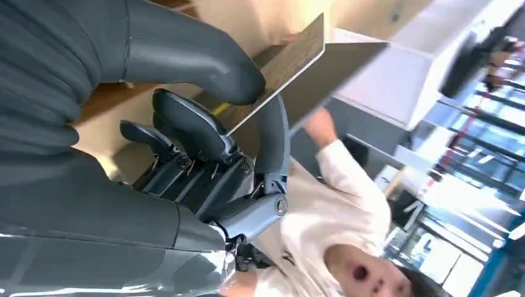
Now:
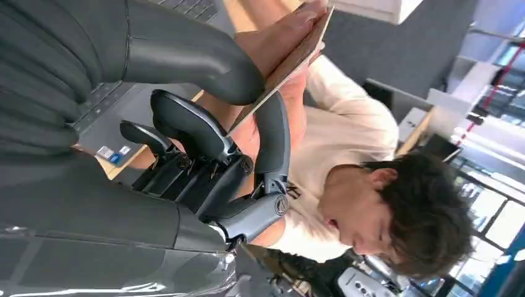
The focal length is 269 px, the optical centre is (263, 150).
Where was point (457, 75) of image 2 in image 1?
[420, 135]
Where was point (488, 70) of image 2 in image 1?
[446, 134]
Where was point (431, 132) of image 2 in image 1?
[402, 188]
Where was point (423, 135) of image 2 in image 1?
[394, 191]
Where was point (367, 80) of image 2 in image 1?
[346, 135]
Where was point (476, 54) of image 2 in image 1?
[435, 119]
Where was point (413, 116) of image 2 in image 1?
[386, 172]
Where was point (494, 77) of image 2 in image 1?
[451, 140]
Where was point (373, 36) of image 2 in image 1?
hidden
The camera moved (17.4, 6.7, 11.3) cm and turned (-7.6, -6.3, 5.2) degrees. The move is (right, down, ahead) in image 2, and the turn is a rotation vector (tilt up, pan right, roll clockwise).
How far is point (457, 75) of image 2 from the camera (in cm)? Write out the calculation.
Same point in image 1: (420, 135)
Lens distortion: small
Corrected for the turn = (420, 135) rotated by (7.6, 6.3, -5.2) degrees = (463, 79)
Disparity in x = 463 - 457 = 6 px, too small to triangulate
Depth by eye ≈ 523.3 cm
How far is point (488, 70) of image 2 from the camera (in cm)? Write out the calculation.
Same point in image 1: (446, 134)
Lens distortion: small
Corrected for the turn = (446, 134) rotated by (7.6, 6.3, -5.2) degrees = (494, 75)
Disparity in x = 494 - 488 = 6 px, too small to triangulate
Depth by eye ≈ 495.5 cm
